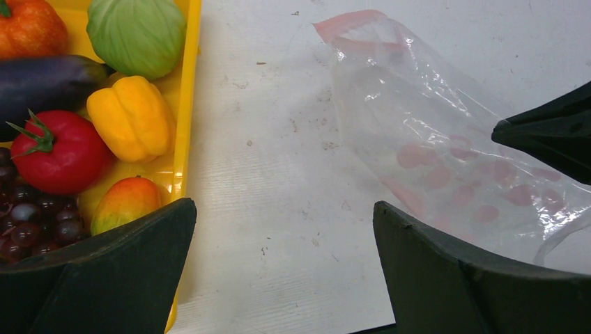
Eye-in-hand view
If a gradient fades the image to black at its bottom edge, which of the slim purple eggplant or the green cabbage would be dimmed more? the slim purple eggplant
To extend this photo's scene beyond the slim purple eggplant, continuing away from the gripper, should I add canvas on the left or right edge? left
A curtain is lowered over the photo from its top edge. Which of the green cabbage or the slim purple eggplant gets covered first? the green cabbage
